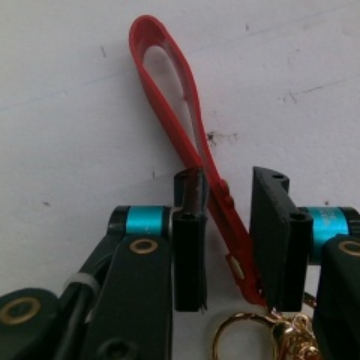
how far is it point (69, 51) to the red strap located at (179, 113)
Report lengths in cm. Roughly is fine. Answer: 5 cm.
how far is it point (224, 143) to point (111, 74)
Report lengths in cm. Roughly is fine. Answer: 5 cm.
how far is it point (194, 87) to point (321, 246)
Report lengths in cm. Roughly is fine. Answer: 8 cm.
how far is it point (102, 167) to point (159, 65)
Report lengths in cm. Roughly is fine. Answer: 5 cm.
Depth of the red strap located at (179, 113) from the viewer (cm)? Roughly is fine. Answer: 13 cm.
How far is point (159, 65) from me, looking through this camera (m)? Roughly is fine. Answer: 0.14 m.
